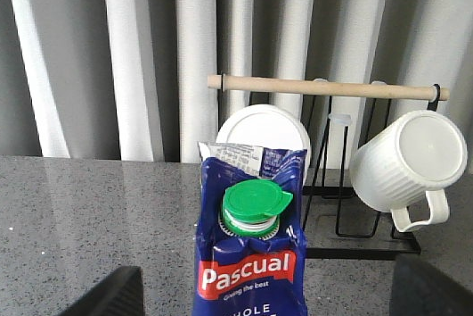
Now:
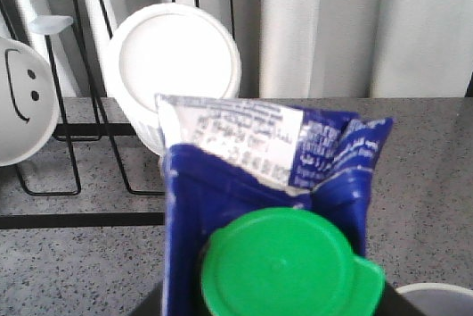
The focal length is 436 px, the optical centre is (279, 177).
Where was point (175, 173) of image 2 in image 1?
moved
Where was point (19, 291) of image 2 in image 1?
hidden
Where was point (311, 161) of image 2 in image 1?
moved
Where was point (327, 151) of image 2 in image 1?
moved
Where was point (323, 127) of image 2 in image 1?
moved
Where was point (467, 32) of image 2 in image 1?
out of view
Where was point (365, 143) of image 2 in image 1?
moved
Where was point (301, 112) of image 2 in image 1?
moved
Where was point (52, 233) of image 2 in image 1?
hidden
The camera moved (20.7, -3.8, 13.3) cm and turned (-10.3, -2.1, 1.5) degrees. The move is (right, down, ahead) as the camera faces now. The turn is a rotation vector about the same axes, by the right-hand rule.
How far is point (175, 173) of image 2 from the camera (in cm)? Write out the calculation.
Match in image 1: it moved, so can't triangulate
Depth by eye ≈ 8.2 cm
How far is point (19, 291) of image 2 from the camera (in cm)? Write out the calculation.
Match in image 1: hidden, so can't triangulate
Depth by eye ≈ 30.2 cm
